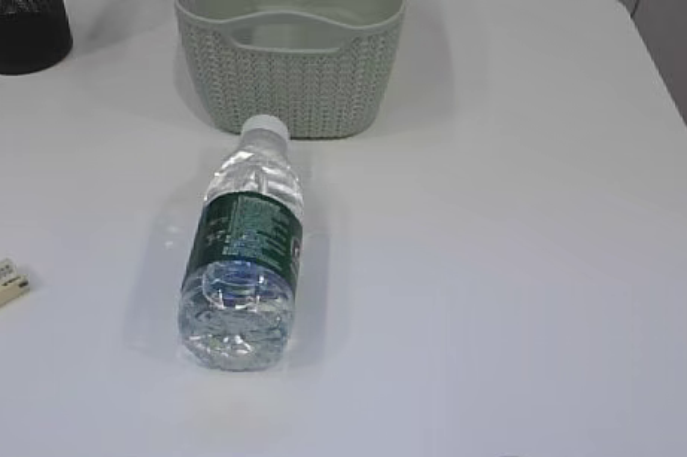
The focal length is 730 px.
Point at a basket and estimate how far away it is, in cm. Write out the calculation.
Position in the image: (291, 67)
Opposite edges: (188, 69), (391, 69)
Size in pixels = 391 - 188 = 203 px
Real size ≈ 13.6 cm
Depth = focal length * real size / size in pixels = 730 * 13.6 / 203 = 48.9 cm
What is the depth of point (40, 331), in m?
0.414
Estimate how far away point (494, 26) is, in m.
0.624
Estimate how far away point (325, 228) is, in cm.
47.2
